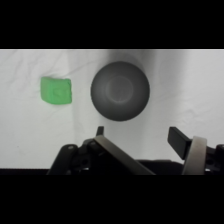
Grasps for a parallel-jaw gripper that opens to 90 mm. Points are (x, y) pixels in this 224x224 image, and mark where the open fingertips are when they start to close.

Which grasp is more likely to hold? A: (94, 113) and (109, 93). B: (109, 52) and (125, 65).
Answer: A

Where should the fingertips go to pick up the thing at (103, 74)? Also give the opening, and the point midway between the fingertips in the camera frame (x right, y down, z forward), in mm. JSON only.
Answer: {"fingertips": [[127, 88], [147, 76]], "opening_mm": 73, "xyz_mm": [80, -99, 385]}

